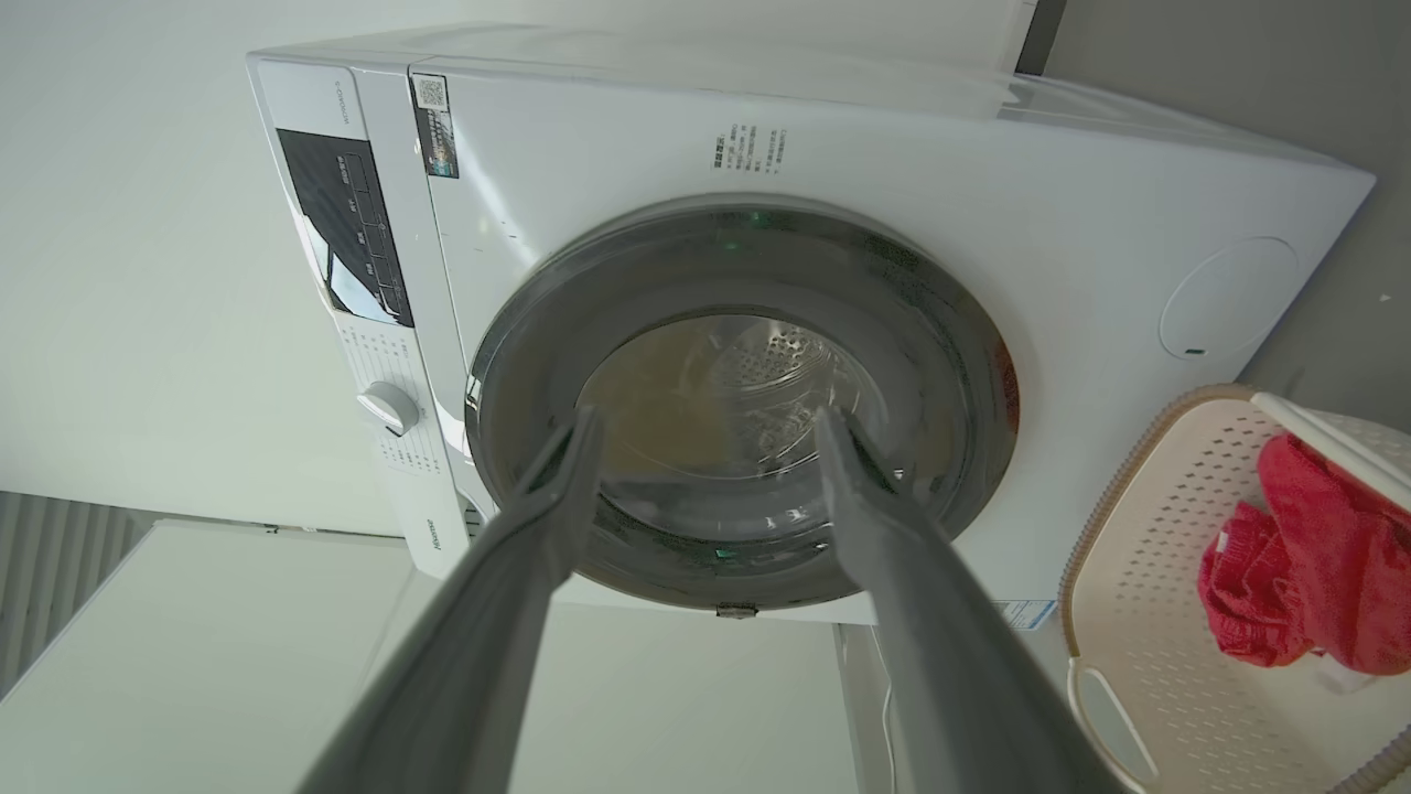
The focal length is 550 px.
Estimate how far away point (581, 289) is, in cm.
39.2
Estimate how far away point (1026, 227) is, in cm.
39.9
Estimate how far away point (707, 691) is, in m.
1.323
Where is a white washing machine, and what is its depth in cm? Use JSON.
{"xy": [708, 235], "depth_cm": 36.1}
